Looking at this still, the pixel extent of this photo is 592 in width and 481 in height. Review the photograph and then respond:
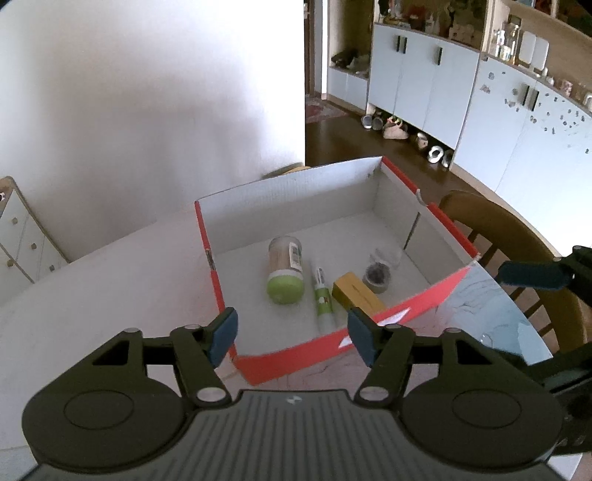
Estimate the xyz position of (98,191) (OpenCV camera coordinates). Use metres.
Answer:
(-0.746, -0.209, 0.854)

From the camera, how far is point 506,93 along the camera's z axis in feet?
3.496

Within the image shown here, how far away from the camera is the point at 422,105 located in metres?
1.681

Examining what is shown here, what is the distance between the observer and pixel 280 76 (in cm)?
95.3

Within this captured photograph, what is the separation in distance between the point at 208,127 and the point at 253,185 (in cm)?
78.4

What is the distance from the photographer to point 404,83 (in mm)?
1710

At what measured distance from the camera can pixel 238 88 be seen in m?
0.907

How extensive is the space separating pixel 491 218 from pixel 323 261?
342mm

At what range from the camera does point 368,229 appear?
16.25 inches

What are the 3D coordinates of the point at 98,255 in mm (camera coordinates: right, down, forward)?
(-339, 16, 396)

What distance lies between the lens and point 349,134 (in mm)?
2108

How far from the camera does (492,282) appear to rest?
344mm

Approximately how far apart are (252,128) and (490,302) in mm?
1040

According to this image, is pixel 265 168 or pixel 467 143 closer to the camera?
pixel 265 168

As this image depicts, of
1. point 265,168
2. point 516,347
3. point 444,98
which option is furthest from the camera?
point 444,98

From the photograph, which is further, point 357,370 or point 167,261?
point 167,261

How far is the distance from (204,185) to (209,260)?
954 mm

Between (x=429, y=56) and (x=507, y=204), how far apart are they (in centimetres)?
113.1

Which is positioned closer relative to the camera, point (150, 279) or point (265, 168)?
point (150, 279)

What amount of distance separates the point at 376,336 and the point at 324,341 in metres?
0.128

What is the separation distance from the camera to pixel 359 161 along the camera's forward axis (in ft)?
1.187

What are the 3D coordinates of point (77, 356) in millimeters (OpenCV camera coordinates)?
(-303, 155, 277)

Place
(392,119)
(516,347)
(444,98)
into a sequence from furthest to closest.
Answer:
(392,119) → (444,98) → (516,347)
